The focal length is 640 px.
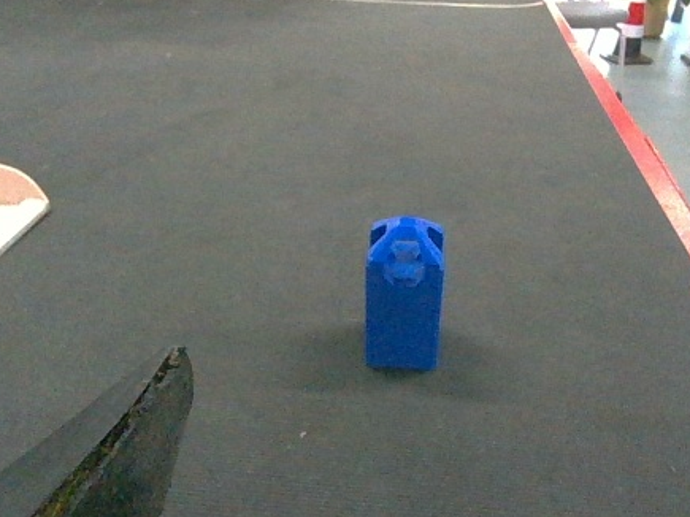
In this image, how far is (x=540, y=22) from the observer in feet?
3.924

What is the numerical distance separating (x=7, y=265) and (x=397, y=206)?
0.323m

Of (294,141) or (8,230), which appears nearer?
(8,230)

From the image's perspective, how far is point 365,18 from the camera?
4.030 ft

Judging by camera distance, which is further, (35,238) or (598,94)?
(598,94)

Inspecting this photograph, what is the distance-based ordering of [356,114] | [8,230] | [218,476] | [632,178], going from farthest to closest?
[356,114], [632,178], [8,230], [218,476]

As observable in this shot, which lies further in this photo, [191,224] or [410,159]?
[410,159]

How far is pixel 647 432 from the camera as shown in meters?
0.352

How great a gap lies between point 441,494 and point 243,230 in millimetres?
300

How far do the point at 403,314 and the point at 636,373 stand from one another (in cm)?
15.7

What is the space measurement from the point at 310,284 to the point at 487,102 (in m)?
0.484

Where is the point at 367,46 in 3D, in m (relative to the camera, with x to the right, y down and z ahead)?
(0.039, -0.360, 1.054)

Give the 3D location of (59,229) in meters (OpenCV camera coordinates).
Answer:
(-0.242, -0.026, 0.555)

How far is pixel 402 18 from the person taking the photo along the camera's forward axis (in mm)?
1232

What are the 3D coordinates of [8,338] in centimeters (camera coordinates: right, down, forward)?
(-22.1, 5.2, 43.4)

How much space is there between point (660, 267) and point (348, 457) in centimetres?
31.3

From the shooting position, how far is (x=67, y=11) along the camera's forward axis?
1248 millimetres

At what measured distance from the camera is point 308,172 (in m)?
0.655

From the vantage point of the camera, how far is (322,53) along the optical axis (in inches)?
40.39

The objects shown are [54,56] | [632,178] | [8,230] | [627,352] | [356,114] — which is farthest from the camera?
[54,56]

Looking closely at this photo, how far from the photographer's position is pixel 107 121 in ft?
2.542

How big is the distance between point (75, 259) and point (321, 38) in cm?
71.1

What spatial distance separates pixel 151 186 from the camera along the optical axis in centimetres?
62.5
